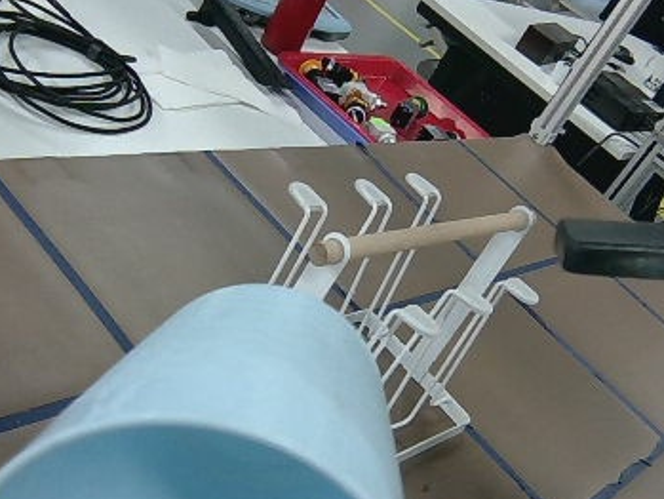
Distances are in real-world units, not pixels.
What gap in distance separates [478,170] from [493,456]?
551mm

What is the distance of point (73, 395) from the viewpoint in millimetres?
552

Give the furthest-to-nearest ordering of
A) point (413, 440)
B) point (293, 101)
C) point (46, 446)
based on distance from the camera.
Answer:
point (293, 101) > point (413, 440) > point (46, 446)

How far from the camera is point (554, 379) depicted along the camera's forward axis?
0.85 metres

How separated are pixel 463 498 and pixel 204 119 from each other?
61.6 centimetres

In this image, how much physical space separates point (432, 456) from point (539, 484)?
101mm

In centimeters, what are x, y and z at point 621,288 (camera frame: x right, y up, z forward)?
(36.3, -4.9, 110.1)

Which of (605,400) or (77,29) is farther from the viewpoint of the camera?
(77,29)

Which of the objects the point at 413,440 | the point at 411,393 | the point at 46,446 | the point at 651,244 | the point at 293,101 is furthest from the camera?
the point at 293,101

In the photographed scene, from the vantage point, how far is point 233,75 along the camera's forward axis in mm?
1227

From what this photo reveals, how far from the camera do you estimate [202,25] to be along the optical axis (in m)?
1.32

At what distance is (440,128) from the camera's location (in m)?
1.37

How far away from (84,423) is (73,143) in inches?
32.08

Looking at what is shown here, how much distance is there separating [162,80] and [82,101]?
0.548 feet

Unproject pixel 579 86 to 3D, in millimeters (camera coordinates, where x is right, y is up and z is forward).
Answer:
(372, 245, 1324)

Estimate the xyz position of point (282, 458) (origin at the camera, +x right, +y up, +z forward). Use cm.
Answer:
(-1.2, -5.0, 21.2)

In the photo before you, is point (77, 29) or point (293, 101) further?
point (293, 101)

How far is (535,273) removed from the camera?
40.01 inches

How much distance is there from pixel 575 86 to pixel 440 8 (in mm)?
900

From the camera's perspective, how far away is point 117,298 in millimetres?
643

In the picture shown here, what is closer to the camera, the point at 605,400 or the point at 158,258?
the point at 158,258

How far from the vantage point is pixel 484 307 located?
550 millimetres

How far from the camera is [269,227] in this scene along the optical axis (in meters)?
0.82
